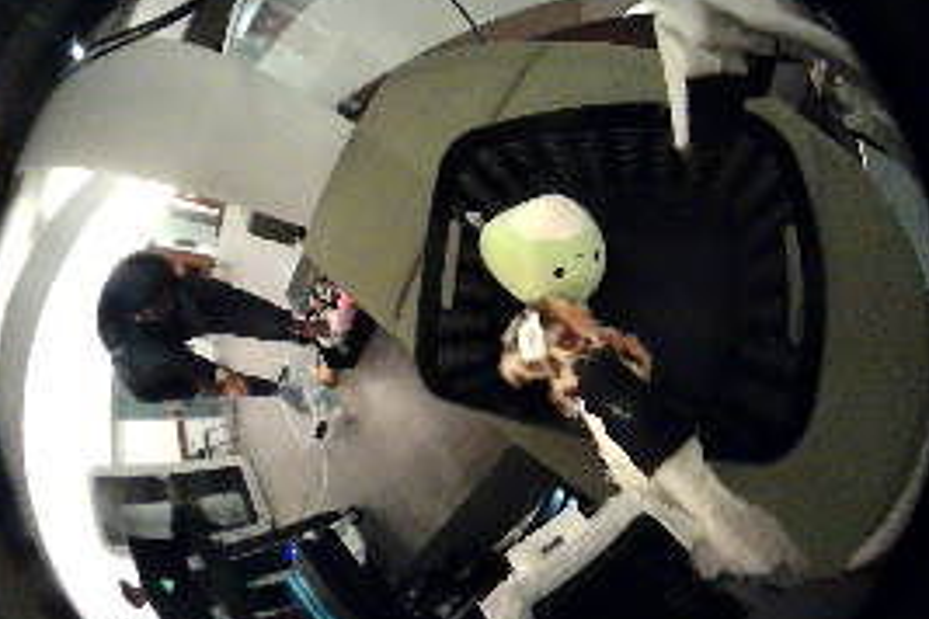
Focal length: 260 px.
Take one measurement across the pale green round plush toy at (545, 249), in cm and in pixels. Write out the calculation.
True size ≈ 12.4 cm
Endpoints: (481, 253), (603, 246)
Size in the image = √((603 - 481)² + (253 - 246)²) = 122 px
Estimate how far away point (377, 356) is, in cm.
118.9
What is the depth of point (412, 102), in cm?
54.7
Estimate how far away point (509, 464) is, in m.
0.47
